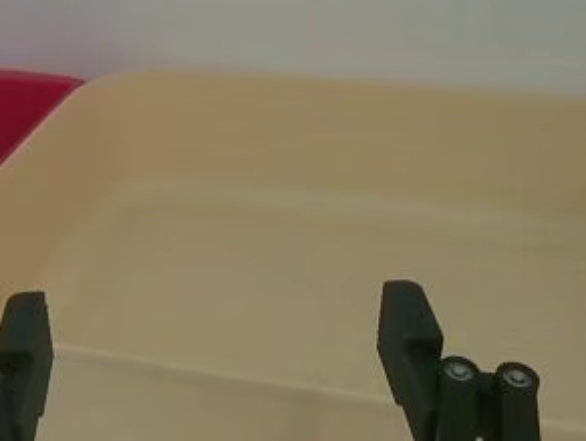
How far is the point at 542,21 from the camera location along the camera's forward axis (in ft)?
1.430

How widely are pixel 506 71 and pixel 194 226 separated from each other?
0.636ft

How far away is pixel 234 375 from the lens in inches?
9.13

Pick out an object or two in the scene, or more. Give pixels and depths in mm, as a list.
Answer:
- cream tub (379, 99): 454 mm

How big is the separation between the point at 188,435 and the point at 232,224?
8.20 inches

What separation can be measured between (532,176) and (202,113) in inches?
7.44

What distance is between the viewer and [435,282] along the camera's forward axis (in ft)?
1.388

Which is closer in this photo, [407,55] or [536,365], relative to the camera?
[536,365]

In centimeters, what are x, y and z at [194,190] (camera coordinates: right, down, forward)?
(-5.9, -1.8, 47.1)

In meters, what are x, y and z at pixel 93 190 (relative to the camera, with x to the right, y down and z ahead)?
(-0.113, -0.017, 0.440)

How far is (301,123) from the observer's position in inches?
18.30

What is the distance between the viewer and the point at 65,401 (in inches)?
9.88

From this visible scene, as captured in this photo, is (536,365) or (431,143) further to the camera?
(431,143)

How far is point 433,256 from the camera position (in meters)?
0.440

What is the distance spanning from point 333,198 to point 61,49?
190mm

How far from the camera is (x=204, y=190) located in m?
0.472

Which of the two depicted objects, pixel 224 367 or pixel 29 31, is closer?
pixel 224 367

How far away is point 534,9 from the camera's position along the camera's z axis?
1.419 feet
